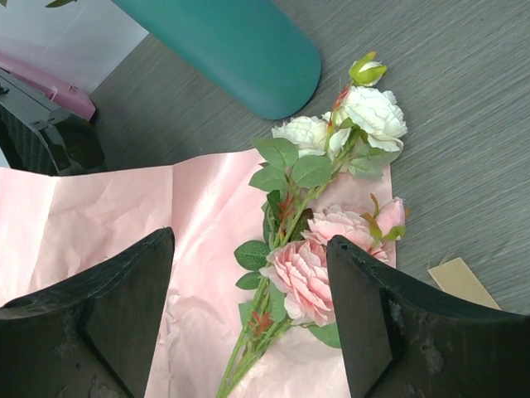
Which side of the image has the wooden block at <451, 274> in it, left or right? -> Right
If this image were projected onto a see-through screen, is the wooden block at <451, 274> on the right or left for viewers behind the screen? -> Left
